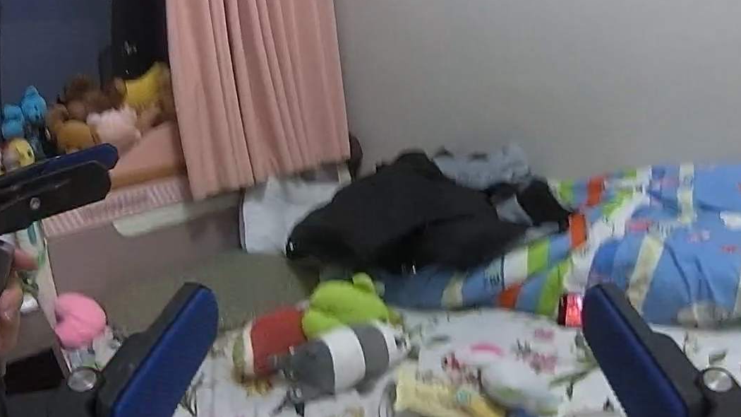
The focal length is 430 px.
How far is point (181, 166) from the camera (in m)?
1.321
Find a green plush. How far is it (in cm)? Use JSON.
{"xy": [338, 302], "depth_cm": 87.0}
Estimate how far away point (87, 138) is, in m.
1.015
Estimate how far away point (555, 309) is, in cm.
89.5
